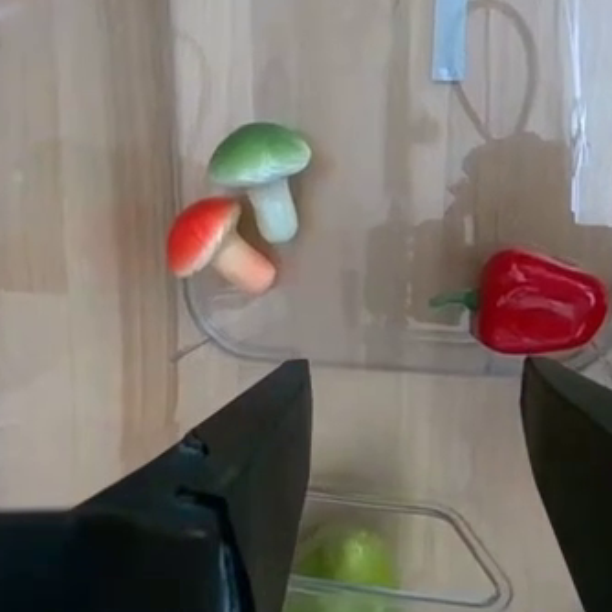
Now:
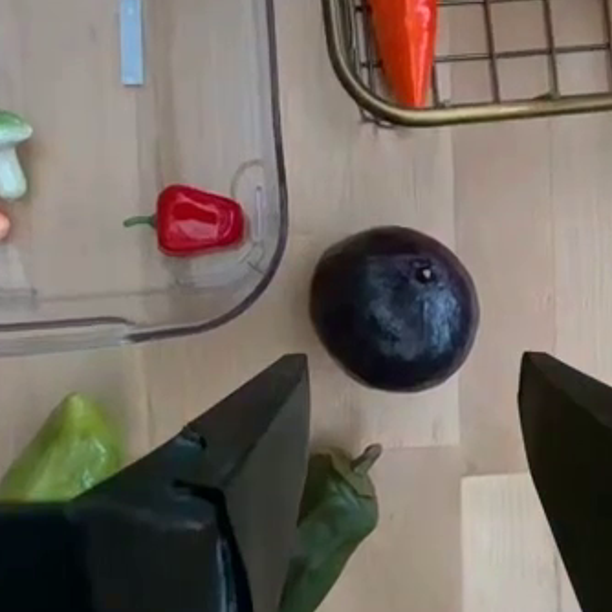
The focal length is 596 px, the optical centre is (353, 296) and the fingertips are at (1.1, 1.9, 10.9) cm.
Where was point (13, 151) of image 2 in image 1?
[285, 181]
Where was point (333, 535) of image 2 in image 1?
out of view
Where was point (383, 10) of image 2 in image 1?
out of view
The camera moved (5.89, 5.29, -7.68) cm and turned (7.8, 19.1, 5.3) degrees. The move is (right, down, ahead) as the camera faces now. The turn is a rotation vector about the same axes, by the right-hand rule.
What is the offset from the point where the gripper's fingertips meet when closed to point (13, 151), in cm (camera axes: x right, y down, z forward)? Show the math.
In image 1: (285, 181)
Lens distortion: small
With the camera's turn undone = (285, 181) rotated by (-7.8, -19.1, -5.3) degrees = (63, 274)
Parallax in y = 274 - 151 = 123 px
Pixels from centre = 274 - 296 = -22 px
Depth = (focal length * move down - pixels from centre * move ahead) / parallax = (596 * 5.29 - (-22) * (-7.68)) / 123 = (3152.84 - 168.96) / 123 = 2983.88 / 123 = 24.3 cm
Right of the camera = (x - centre x) * depth / focal length = (13 - 353) * 24.3 / 596 = -13.9 cm
Down from the camera = (y - centre y) * depth / focal length = (151 - 296) * 24.3 / 596 = -5.9 cm
Offset = (right, down, depth) - fingertips = (-13.9, -5.9, 24.3) - (1.1, 1.9, 10.9) = (-15.0, -7.8, 13.4) cm
Between the fingers? no
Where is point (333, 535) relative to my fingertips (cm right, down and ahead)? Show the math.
In image 1: out of view, so can't triangulate
Estimated depth: about 23.5 cm
Right of the camera = (x - centre x) * depth / focal length = (333 - 353) * 23.5 / 596 = -0.8 cm
Down from the camera = (y - centre y) * depth / focal length = (535 - 296) * 23.5 / 596 = 9.4 cm
Offset = (right, down, depth) - fingertips = (-0.8, 9.4, 23.5) - (1.1, 1.9, 10.9) = (-1.9, 7.5, 12.6) cm
Between the fingers? no
